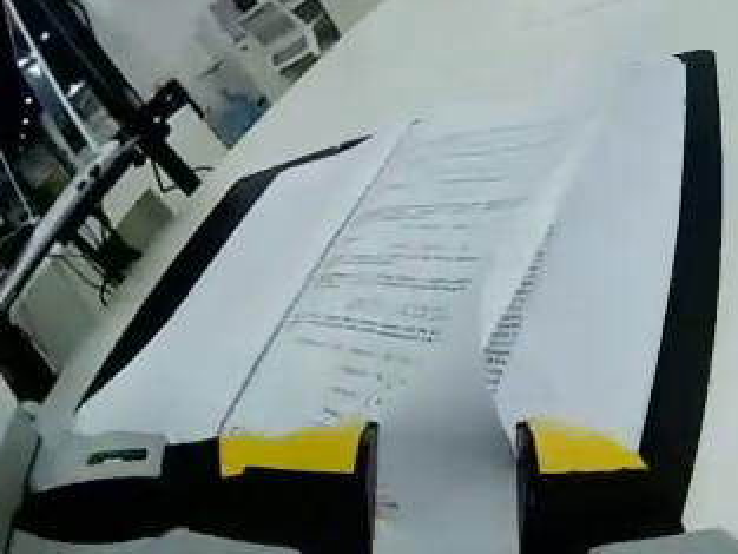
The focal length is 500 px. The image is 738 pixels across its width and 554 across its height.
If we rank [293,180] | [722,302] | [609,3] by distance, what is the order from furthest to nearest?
[293,180] > [609,3] > [722,302]

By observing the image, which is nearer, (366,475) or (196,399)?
(366,475)

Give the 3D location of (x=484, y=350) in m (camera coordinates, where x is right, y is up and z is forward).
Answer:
(0.039, -0.026, 0.167)

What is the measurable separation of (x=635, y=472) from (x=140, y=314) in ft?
1.582

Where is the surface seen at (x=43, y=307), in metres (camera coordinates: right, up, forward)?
(-1.203, -0.152, 1.553)

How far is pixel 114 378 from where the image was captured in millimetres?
392

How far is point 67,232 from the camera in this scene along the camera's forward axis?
0.543m

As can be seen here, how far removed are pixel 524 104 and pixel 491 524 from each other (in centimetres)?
22.3

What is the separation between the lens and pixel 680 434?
0.110 m

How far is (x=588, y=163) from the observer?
7.77 inches

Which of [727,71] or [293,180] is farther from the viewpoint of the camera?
[293,180]

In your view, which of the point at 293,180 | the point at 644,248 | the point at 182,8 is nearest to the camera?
the point at 644,248

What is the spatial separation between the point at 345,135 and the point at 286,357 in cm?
25.5

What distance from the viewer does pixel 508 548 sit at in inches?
4.47

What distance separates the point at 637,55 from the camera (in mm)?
236

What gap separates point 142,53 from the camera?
3.782m

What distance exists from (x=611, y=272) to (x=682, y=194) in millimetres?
45

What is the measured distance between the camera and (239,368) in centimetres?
26.4

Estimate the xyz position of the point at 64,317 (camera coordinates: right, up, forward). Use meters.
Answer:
(-1.119, -0.180, 1.583)

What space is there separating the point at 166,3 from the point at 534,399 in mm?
4715

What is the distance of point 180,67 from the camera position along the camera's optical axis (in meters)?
3.868

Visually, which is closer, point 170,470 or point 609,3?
point 170,470

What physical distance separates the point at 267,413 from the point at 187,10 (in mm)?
4623
